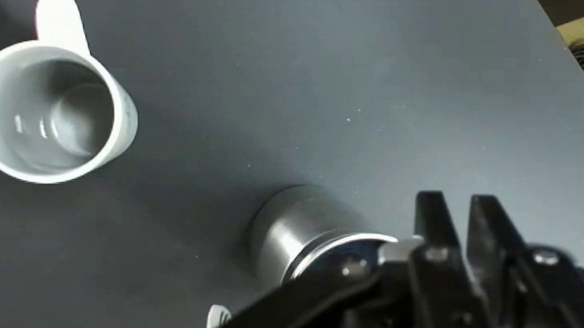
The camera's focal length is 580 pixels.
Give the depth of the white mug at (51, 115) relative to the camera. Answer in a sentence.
Measured from the camera, the white mug at (51, 115) is 476 mm away.
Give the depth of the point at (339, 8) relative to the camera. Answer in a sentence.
Measured from the camera, the point at (339, 8) is 509 mm away.
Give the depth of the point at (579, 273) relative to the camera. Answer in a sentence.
Measured from the camera, the point at (579, 273) is 117 mm away.
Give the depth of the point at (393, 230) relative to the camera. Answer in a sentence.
Measured from the camera, the point at (393, 230) is 523 mm away.
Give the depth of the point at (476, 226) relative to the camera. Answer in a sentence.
Measured from the camera, the point at (476, 226) is 160 mm away.
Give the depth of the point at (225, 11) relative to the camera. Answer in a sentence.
Measured from the camera, the point at (225, 11) is 500 mm away.
